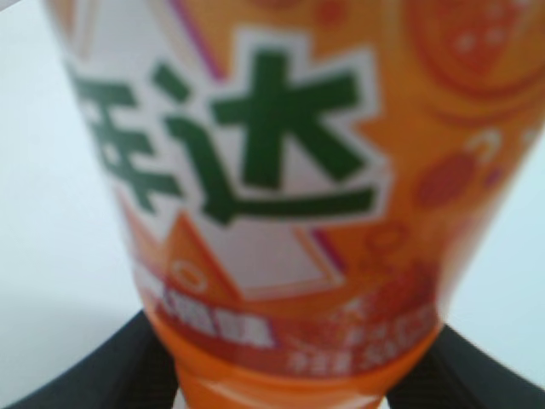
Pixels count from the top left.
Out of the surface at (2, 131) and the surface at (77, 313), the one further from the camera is the surface at (2, 131).
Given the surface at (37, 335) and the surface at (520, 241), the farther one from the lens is the surface at (520, 241).
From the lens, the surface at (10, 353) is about 15.9 cm away.
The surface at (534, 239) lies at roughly 21.1 cm from the camera.
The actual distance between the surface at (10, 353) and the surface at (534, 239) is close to 23.8 cm.
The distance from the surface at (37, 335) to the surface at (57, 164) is 10.8 cm.
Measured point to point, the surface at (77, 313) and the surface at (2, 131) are 14.6 cm apart.
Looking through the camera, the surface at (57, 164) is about 24.0 cm away.
